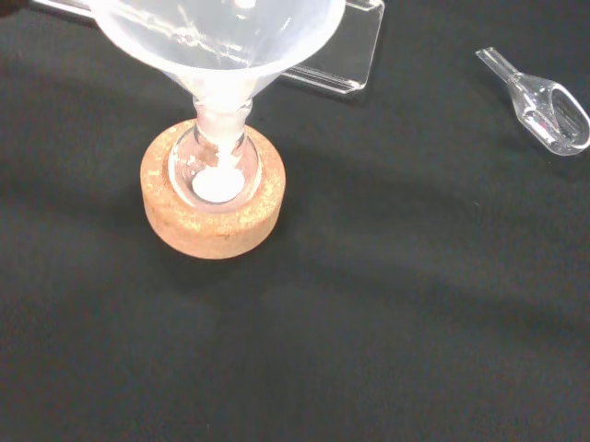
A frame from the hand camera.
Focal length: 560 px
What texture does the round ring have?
The ring has a speckled, grainy, cork-like texture.
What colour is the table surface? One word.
Black
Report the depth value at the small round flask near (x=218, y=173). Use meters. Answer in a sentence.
I'd say 0.296m.
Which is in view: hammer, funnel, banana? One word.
Funnel
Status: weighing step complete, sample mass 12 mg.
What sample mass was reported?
12 mg
